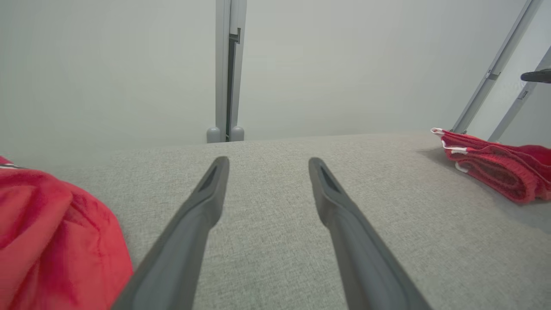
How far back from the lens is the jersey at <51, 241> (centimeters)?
around 13.1 centimeters
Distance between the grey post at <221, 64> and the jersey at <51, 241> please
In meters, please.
around 0.484 meters
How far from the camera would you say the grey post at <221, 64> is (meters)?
around 0.530 meters
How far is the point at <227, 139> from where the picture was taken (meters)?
around 0.653 meters
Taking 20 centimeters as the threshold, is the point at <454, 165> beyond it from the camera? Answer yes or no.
yes
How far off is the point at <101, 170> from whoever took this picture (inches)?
around 9.4 inches
